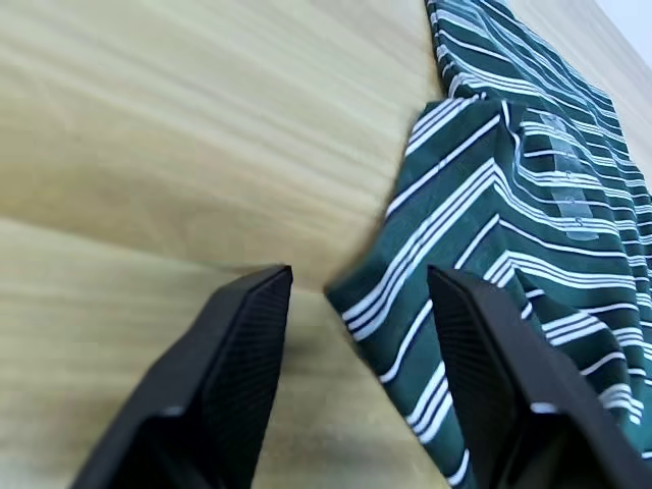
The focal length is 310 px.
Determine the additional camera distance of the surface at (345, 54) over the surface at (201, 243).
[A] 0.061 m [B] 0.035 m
A
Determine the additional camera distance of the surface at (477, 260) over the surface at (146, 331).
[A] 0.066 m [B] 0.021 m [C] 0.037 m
A
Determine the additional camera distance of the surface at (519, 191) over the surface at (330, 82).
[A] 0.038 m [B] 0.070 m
A
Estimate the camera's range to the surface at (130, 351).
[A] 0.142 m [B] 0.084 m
B
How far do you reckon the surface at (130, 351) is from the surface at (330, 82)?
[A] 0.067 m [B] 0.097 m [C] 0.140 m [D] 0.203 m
C
